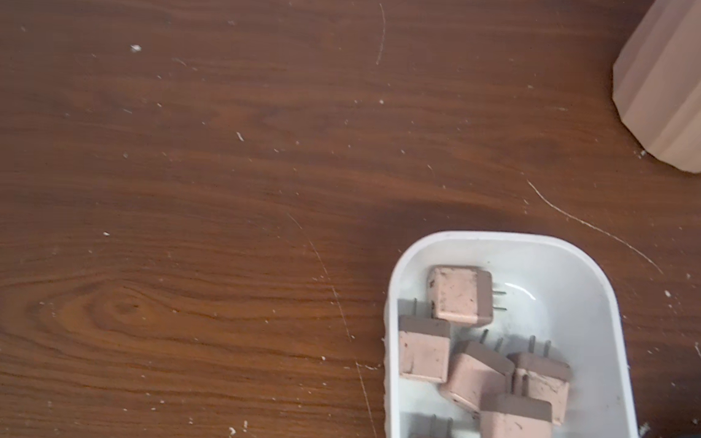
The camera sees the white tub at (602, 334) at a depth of 0.309 m.
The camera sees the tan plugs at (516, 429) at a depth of 0.280 m.
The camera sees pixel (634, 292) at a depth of 0.398 m.
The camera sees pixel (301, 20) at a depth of 0.440 m.
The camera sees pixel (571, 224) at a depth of 0.409 m.
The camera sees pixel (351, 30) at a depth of 0.445 m.
